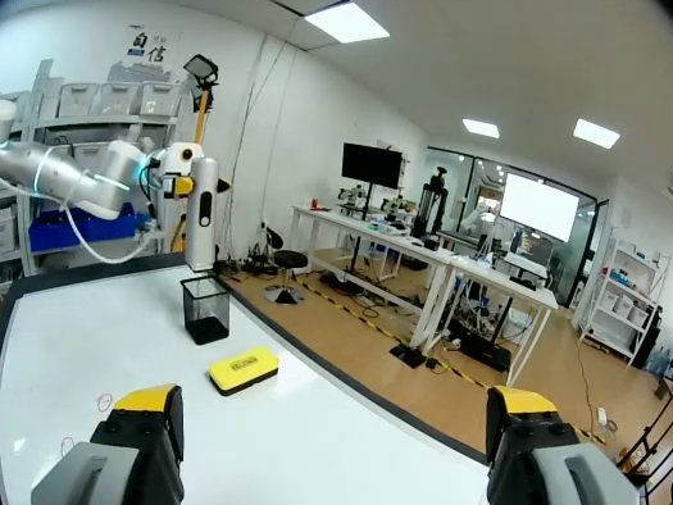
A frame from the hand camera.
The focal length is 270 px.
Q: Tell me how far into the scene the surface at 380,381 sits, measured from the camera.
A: 150.4 centimetres, roughly.
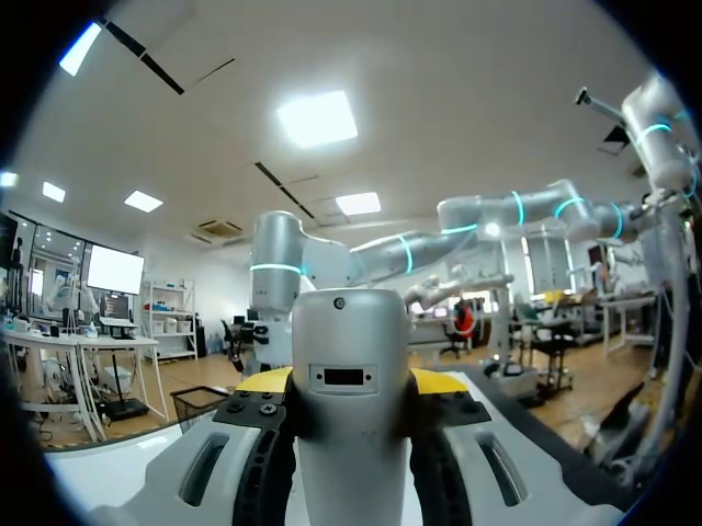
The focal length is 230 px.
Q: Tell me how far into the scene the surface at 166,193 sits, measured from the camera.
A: 234.9 centimetres, roughly.
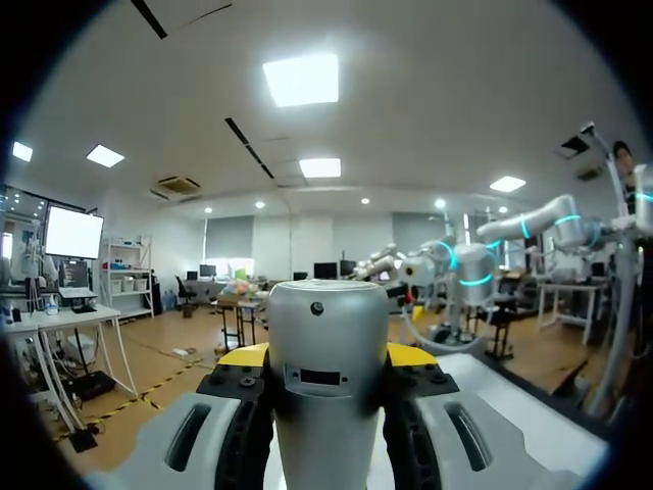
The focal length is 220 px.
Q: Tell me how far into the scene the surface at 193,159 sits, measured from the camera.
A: 244.6 centimetres, roughly.
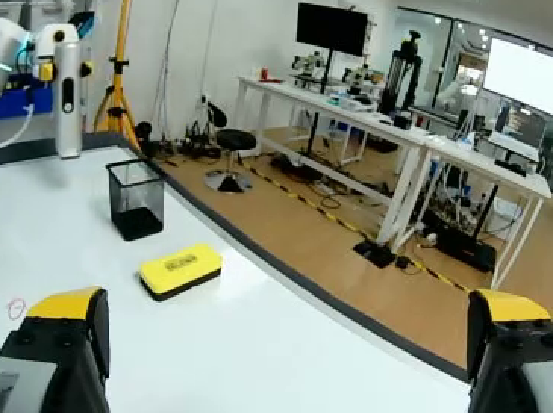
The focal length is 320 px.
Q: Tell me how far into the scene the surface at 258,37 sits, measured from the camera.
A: 296.4 centimetres, roughly.
